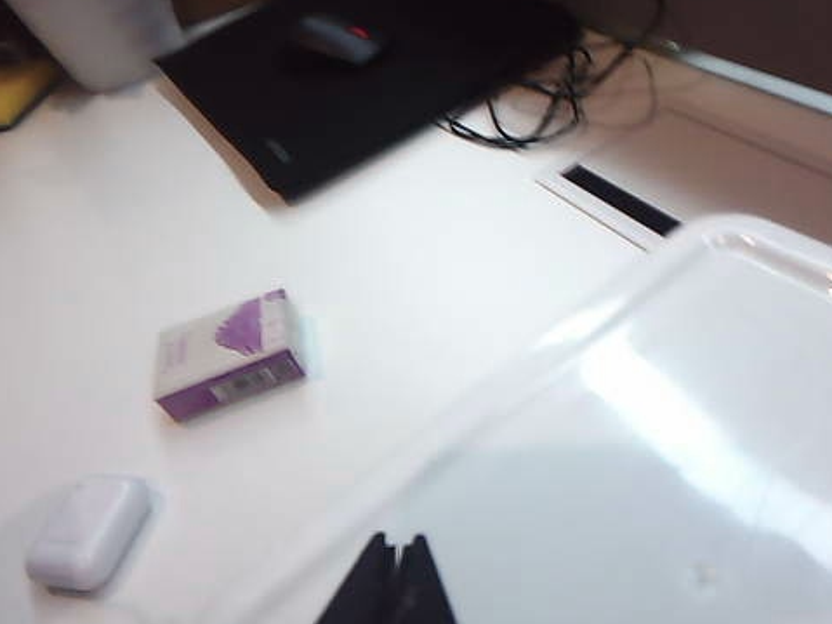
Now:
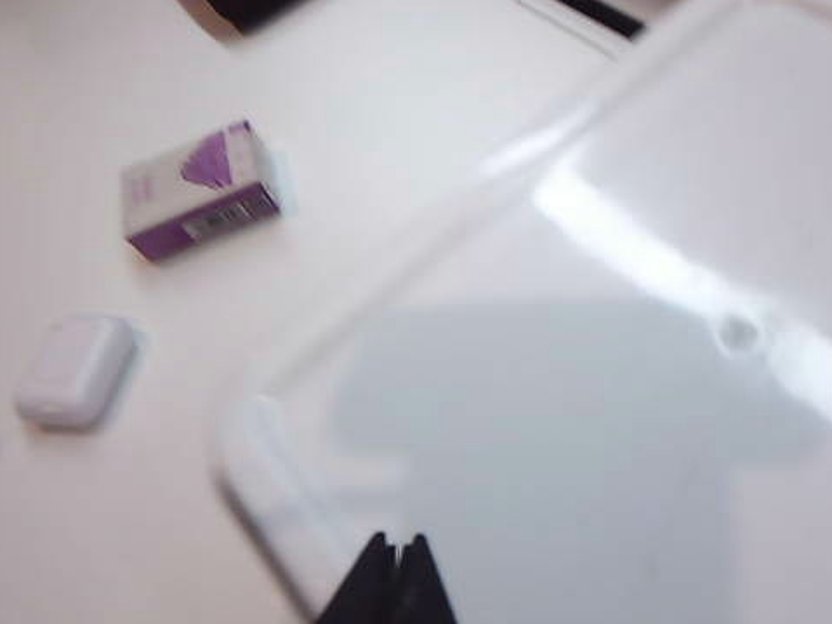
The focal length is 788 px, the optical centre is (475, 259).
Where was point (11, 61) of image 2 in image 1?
[70, 219]
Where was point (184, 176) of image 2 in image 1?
[218, 341]
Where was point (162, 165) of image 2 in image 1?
[198, 329]
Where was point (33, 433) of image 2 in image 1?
[39, 594]
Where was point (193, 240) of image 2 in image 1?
[219, 402]
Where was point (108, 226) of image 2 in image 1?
[139, 386]
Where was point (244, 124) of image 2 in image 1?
[280, 292]
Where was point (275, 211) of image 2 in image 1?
[301, 375]
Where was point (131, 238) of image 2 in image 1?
[159, 400]
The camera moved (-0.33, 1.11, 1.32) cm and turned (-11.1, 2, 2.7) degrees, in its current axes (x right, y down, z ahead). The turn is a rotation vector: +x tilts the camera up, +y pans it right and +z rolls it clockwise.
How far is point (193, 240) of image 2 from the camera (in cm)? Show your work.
Match in image 1: (219, 402)
Lens distortion: small
Without the rotation = (219, 402) rotated by (11.1, -2, -2.7) degrees = (196, 261)
Disparity in y = 261 − 240 = 21 px
Pixels from centre = 261 − 259 = 2 px
Depth = (focal length × move down − pixels from centre × move ahead) ÷ disparity = (788 × 1.11 − 2 × 1.32) ÷ 21 = (874.68 − 2.64) ÷ 21 = 872.04 ÷ 21 = 41.5 cm
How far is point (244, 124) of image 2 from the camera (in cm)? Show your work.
Match in image 1: (280, 292)
Lens distortion: small
Without the rotation = (280, 292) rotated by (11.1, -2, -2.7) degrees = (247, 148)
Disparity in y = 148 − 124 = 24 px
Pixels from centre = 148 − 259 = -111 px
Depth = (focal length × move down − pixels from centre × move ahead) ÷ disparity = (788 × 1.11 − (-111) × 1.32) ÷ 24 = (874.68 − (-146.52)) ÷ 24 = 1021.2 ÷ 24 = 42.6 cm
